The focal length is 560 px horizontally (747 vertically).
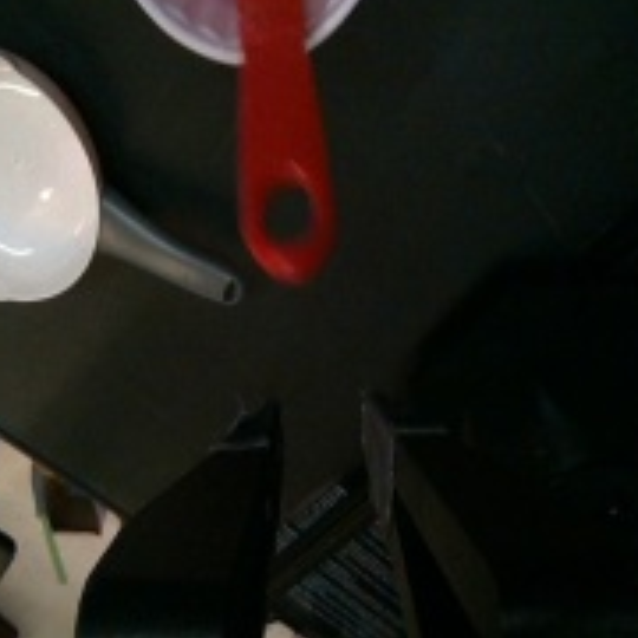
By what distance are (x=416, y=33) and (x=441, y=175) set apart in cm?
6.4

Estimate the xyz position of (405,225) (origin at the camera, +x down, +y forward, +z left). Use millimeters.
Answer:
(-43, 348, -53)

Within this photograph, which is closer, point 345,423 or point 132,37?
point 132,37

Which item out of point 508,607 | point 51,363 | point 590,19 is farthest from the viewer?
point 51,363

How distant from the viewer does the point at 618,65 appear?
302 millimetres

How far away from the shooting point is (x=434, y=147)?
1.062ft

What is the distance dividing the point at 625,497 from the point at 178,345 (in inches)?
11.95

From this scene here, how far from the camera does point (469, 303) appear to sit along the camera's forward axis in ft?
1.230

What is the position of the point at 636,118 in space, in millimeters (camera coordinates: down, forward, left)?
(-82, 315, -174)

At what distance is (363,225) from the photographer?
0.349 m

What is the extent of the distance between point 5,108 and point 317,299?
20.7cm

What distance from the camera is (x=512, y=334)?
0.380 metres

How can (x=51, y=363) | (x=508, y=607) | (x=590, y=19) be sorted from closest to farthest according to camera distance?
(x=508, y=607)
(x=590, y=19)
(x=51, y=363)

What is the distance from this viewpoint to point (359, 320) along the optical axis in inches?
15.12

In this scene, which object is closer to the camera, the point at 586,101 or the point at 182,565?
the point at 182,565

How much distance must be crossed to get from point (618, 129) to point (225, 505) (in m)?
0.307

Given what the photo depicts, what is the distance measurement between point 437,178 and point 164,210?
0.168 m

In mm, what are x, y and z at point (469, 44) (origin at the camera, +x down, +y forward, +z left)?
(-107, 298, -78)

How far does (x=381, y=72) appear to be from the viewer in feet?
1.001

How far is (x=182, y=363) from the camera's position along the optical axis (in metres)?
0.411

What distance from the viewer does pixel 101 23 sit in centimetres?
29.8

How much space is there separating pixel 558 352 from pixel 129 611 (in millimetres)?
363
